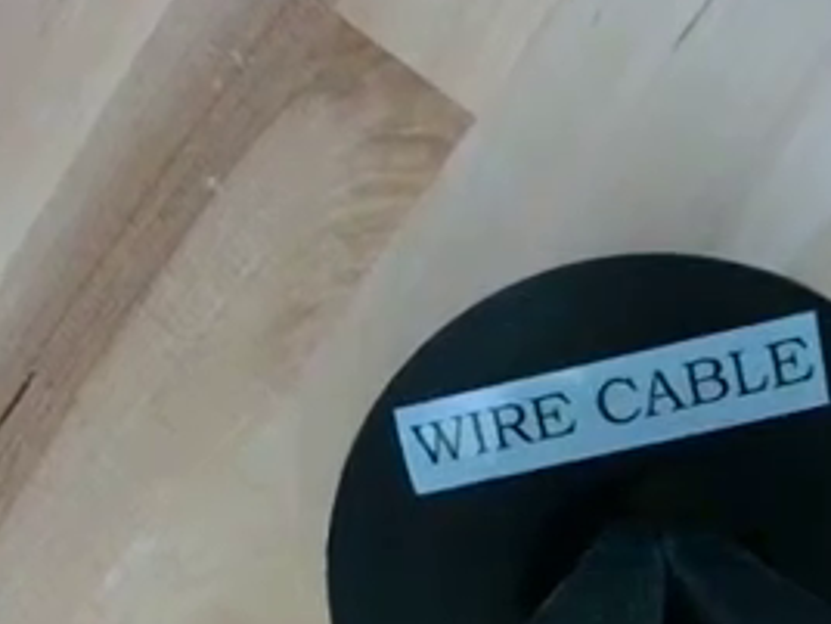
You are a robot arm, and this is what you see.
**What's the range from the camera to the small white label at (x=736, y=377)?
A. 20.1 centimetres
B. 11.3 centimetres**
B.

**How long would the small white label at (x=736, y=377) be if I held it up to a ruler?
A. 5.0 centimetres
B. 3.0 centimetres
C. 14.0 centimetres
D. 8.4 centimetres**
A.

